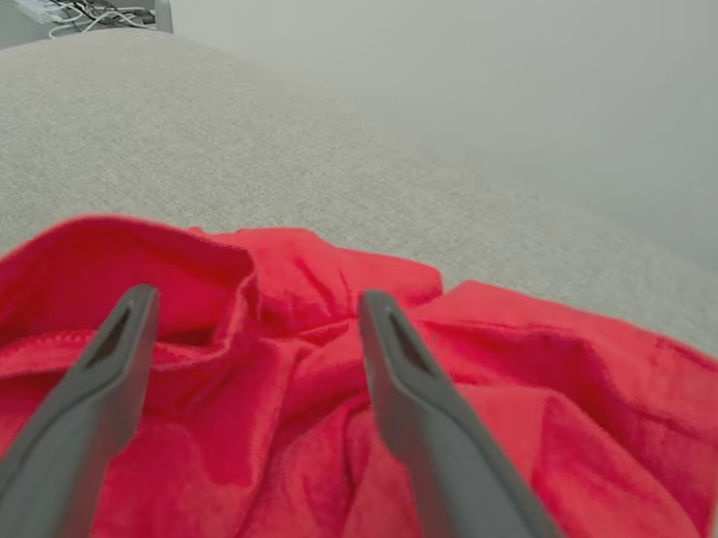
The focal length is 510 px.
how much farther the point at (573, 117) is than the point at (302, 439): 0.431 m.
Distance (the point at (302, 439), the point at (673, 353)): 0.099 m.
3D dist the point at (581, 92) to the point at (573, 117): 0.025 m.
front-most of the point at (673, 353), the point at (71, 274): The point at (71, 274).
estimated depth of the point at (581, 92): 0.544 m.
depth to the point at (330, 517): 0.114 m.
the point at (659, 382) distance to camera: 0.138 m.
